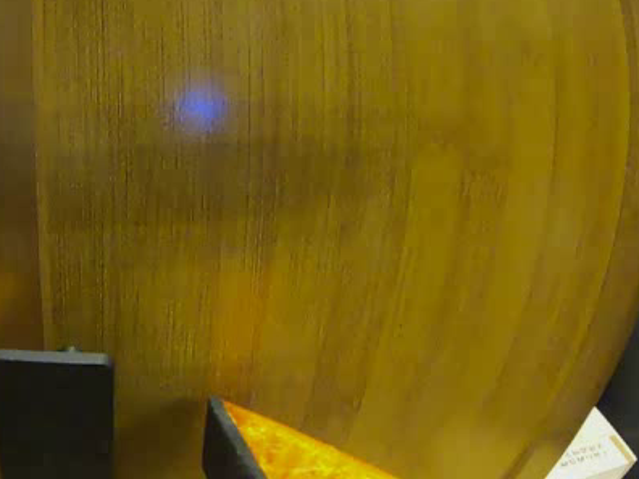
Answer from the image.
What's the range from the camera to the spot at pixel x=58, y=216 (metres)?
0.115 m
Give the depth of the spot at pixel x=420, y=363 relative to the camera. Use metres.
0.172 m
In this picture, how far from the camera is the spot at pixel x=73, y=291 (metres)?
0.123 m
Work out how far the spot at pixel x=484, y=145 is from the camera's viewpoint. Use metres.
0.152 m
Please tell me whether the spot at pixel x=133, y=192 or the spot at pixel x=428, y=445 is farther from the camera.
the spot at pixel x=428, y=445
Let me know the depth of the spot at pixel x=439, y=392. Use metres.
0.181 m
